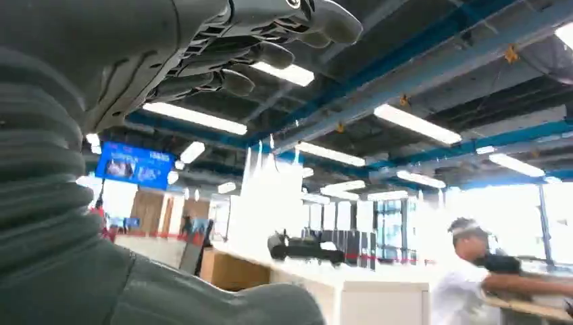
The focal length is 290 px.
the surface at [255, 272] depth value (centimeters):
103.3
